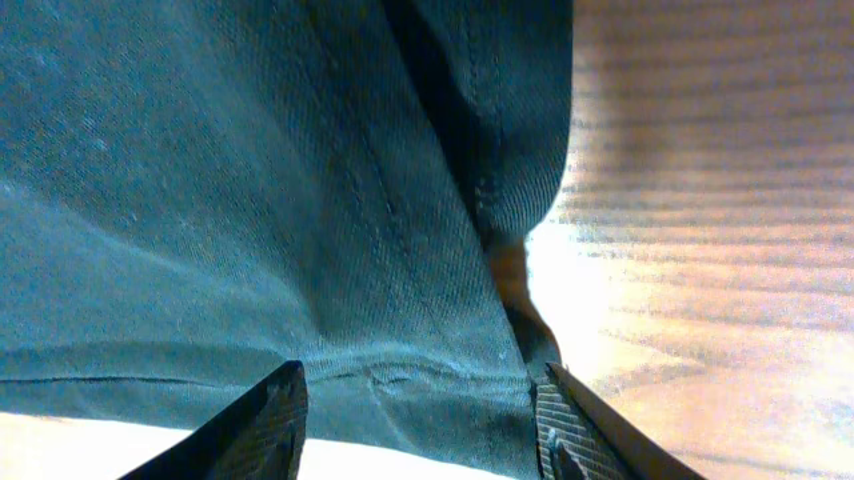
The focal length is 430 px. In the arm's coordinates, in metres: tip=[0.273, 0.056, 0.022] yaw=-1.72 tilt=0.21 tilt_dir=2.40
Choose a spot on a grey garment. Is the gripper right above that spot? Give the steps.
Grey garment: at (280, 155)
Going straight down, the gripper lands at: (435, 305)
Gap right in the image: about -0.038 m
Gap up in the image: about 0.040 m
Image right, in the arm's axes = (cos(yaw), sin(yaw)) = (cos(-1.72), sin(-1.72)) = (-0.149, -0.989)
Image up, in the arm's axes = (-sin(yaw), cos(yaw)) = (0.989, -0.149)
Move = gap right * image right + gap up * image up = -0.038 * (-0.149, -0.989) + 0.040 * (0.989, -0.149) = (0.045, 0.032) m
Target = tip + move = (0.273, 0.056) + (0.045, 0.032) = (0.318, 0.088) m
Distance to move = sqrt(0.045^2 + 0.032^2) = 0.055 m
Lined up (within 0.02 m)? 0.055 >= 0.02, so no
